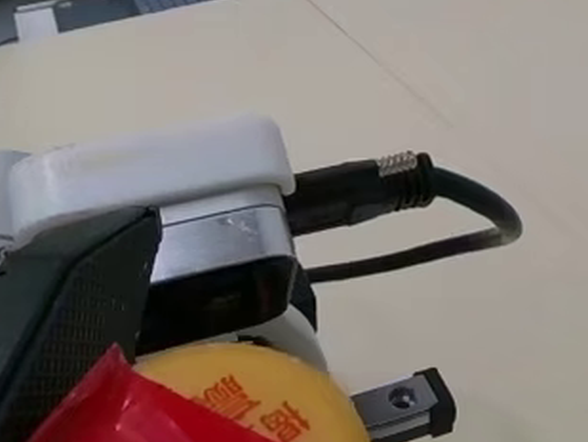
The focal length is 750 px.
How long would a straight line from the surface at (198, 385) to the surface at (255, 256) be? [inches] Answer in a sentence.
The vector from the surface at (198, 385) to the surface at (255, 256) has a length of 2.0 in.

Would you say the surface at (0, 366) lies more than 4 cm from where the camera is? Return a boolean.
True

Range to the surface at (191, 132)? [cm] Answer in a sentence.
The distance from the camera to the surface at (191, 132) is 15.0 cm.

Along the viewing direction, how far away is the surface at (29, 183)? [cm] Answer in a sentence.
The distance from the camera to the surface at (29, 183) is 15.8 cm.

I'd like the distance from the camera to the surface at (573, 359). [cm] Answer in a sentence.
The distance from the camera to the surface at (573, 359) is 33.4 cm.

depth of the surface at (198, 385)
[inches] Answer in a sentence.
The surface at (198, 385) sits 3.4 in from the camera.

